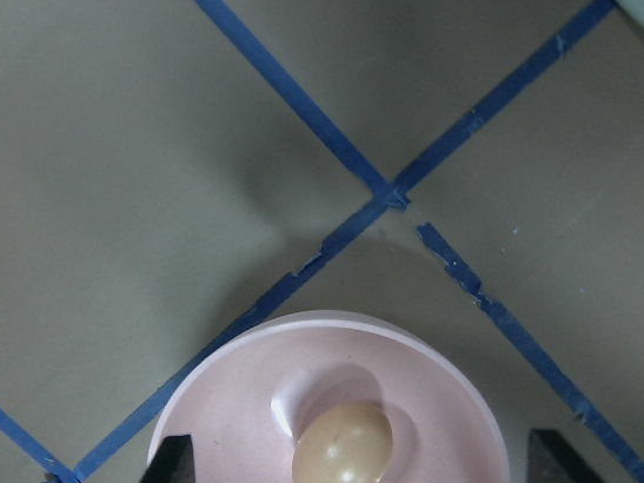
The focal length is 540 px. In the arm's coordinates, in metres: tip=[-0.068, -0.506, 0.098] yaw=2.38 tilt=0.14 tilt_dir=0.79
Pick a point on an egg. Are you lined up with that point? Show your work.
Egg: pixel (343, 455)
Where the gripper would land: (341, 330)
Gap right in the image ≈ 0.000 m
Gap up in the image ≈ -0.045 m
Image right, in the arm's axes = (cos(yaw), sin(yaw)) = (cos(2.38), sin(2.38)) = (-0.724, 0.690)
Image up, in the arm's axes = (-sin(yaw), cos(yaw)) = (-0.690, -0.724)
Move = gap right × image right + gap up × image up = 0.000 × (-0.724, 0.690) + (-0.045) × (-0.690, -0.724) = (0.031, 0.033) m
New position = tip + move = (-0.068, -0.506) + (0.031, 0.033) = (-0.037, -0.473) m
Distance to move = √(0.031² + 0.033²) = 0.045 m
Lined up (within 0.02 m)? 0.045 ≥ 0.02, so no
